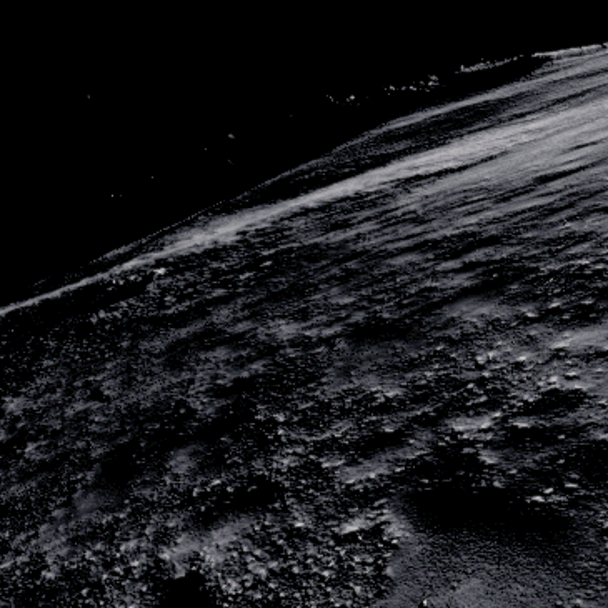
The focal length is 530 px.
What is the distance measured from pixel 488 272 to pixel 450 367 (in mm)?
2524

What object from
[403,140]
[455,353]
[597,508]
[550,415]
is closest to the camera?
[597,508]

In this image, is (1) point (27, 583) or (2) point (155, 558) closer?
(2) point (155, 558)

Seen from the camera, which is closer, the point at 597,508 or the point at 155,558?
the point at 597,508

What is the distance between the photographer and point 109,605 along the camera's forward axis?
195 inches

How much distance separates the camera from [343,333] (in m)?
8.22

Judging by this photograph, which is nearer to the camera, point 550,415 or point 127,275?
point 550,415

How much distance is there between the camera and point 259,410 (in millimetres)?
7222

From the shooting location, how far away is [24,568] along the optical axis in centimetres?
658

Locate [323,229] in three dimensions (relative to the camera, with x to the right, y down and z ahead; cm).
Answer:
(80, -294, 2019)

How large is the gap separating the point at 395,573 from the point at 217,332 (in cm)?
960

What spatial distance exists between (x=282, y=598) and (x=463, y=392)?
7.71 feet

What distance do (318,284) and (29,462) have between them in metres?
6.69

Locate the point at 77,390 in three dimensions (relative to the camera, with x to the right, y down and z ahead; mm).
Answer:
(-5855, 2182, 14370)

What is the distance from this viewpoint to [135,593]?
4896 mm

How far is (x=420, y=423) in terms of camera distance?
16.1 ft

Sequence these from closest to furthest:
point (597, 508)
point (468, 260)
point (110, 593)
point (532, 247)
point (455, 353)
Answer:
point (597, 508) < point (110, 593) < point (455, 353) < point (532, 247) < point (468, 260)

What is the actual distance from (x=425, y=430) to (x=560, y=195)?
6.71 metres

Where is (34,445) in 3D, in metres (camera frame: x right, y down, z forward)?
(-5.54, 2.86, 11.54)

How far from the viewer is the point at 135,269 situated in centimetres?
3036

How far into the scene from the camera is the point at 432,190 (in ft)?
57.7

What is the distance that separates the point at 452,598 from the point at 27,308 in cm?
3217

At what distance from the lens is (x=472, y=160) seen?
74.6 feet
